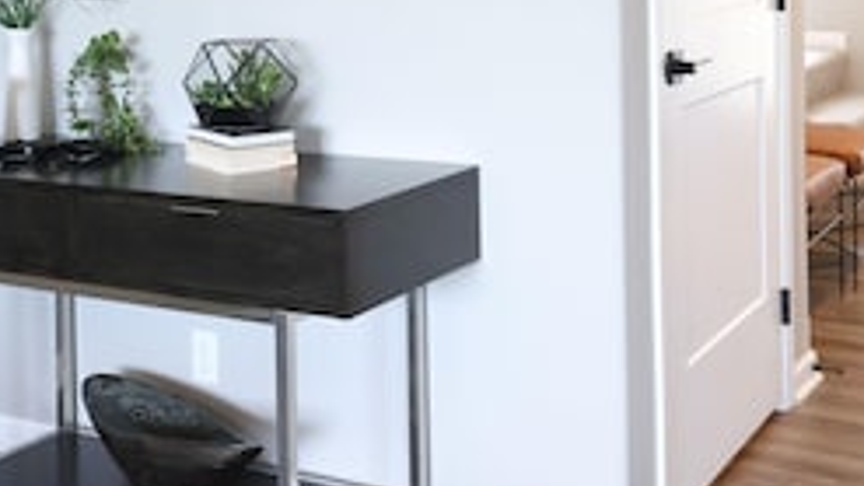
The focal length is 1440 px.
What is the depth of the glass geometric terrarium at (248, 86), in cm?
292.2
